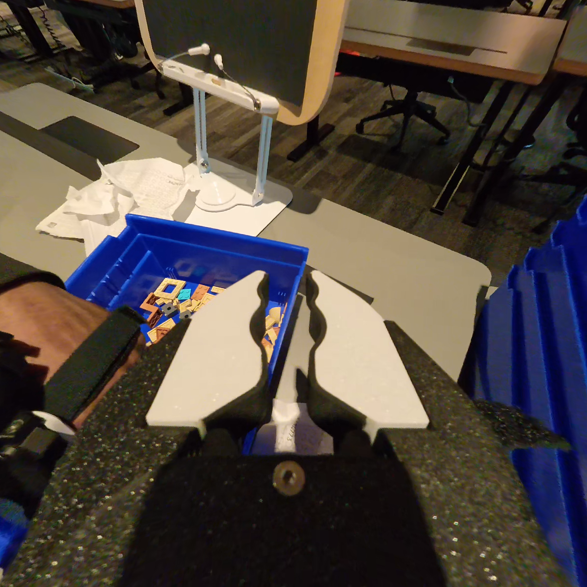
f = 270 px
the blue bin @ (x=217, y=233) distance from viewpoint: 28.4 centimeters.
the white stand @ (x=231, y=189) rearward offset from the black strap @ (x=94, y=365): 29.8 centimeters.
the white stand @ (x=231, y=189) to the black strap @ (x=94, y=365) straight line: 37.7 centimeters.
line length the point at (x=494, y=248) to the blue bin @ (x=217, y=233): 165.6 centimeters.
the point at (x=36, y=49) depth estimate: 321.1 centimeters.
distance camera to the point at (x=535, y=312): 22.7 centimeters.
the point at (x=279, y=63) distance from viewpoint: 29.2 centimeters.
